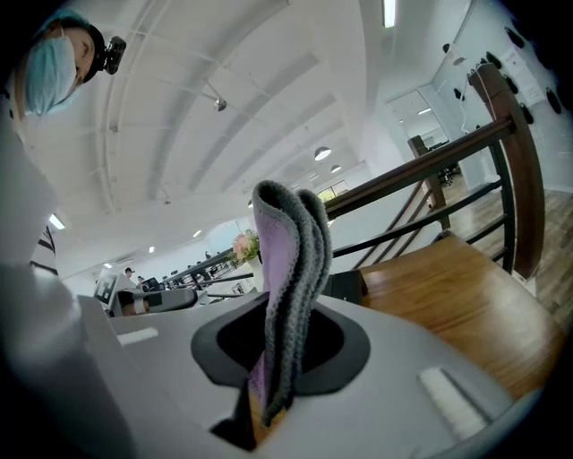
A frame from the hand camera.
Is the purple folded cloth at (286, 270) less than 0.1 meters away from where the picture was taken? Return a boolean. -> True
The purple folded cloth at (286, 270) and the telephone at (346, 286): distance? No need to be exact. Answer in a sentence. -> The distance is about 0.4 meters.
Please compare the point at (174, 182) and the telephone at (346, 286) and say which is nearer to the camera. Tell me briefly. -> The telephone at (346, 286), I think.
Could you tell me how far apart the point at (174, 182) and the point at (350, 223) really are? No need to be exact. Tell me briefly. -> Roughly 5.4 meters in a straight line.
Can you estimate how far the point at (358, 254) is from the point at (267, 104)? No need to be exact. Tell me briefly. -> Estimated: 3.9 meters.
